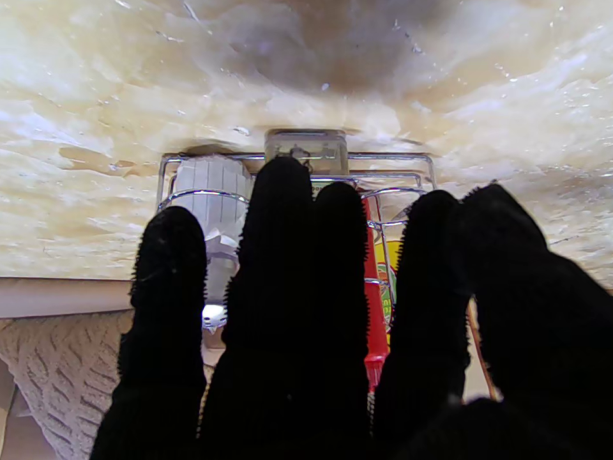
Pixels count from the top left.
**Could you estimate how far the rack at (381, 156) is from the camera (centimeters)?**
21.8

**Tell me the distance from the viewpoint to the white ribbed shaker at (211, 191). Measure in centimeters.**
19.0

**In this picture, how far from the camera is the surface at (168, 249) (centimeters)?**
9.3

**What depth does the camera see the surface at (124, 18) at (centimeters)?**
13.2

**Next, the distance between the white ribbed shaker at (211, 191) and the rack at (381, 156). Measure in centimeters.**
10.6

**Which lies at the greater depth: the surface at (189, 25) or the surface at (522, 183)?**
surface at (522, 183)

